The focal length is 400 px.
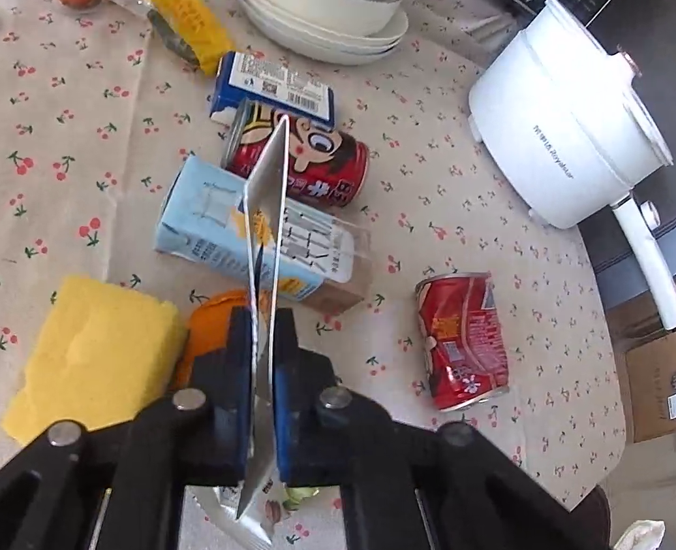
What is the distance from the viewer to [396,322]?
25.8 centimetres

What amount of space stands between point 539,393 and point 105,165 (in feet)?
1.238

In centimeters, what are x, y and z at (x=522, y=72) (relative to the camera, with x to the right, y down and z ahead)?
(19.9, -19.4, 34.2)

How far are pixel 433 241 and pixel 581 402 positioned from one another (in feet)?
0.805

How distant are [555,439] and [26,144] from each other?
469mm

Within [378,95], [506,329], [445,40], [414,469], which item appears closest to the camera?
[414,469]

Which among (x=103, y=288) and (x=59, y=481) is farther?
(x=103, y=288)

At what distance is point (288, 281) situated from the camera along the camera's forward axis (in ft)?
0.702

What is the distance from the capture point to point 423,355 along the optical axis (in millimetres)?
259

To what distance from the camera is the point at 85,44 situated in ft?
0.724

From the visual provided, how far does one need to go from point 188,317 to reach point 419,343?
0.147 m

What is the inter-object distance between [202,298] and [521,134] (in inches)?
13.28

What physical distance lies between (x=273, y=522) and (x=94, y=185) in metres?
0.216

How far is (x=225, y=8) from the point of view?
298mm

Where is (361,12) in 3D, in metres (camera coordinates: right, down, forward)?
(0.029, -0.214, 0.282)

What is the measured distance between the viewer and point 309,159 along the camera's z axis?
8.99 inches

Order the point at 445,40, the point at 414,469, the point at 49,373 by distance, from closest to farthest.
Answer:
the point at 414,469
the point at 49,373
the point at 445,40

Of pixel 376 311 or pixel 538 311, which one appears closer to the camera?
pixel 376 311

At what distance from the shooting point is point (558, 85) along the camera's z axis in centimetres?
31.1

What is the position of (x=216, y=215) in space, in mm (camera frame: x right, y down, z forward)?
(-60, -29, 193)

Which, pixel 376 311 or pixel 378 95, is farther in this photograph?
pixel 378 95

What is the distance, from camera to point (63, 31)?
0.214 metres

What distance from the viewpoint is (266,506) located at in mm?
180
